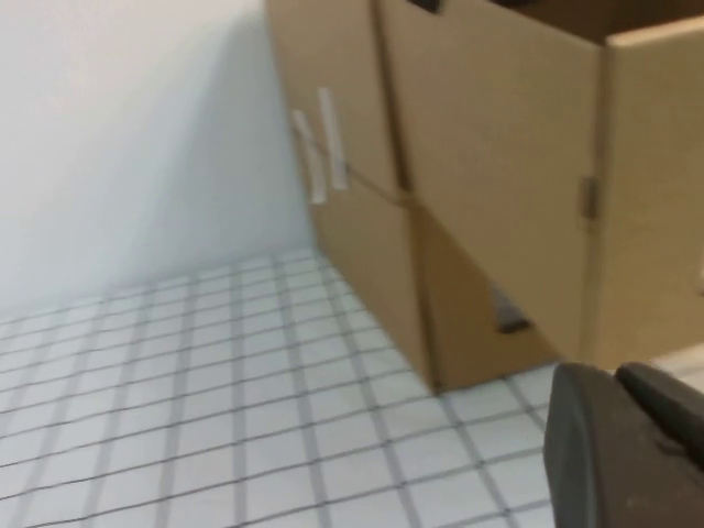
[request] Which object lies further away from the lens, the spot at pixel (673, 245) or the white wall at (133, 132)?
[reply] white wall at (133, 132)
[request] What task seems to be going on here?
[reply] It isn't clear, but you may be working with the tan cabinet-like unit.
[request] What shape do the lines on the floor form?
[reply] A grid of four-sided tiles
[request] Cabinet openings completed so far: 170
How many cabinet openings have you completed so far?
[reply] You have completed 170 cabinet openings so far.
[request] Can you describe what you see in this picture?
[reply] A tan, cabinet-like structure with pale handles stands on a white tiled floor with grey grid lines, in front of a pale wall, with dark gripper parts at the lower right.
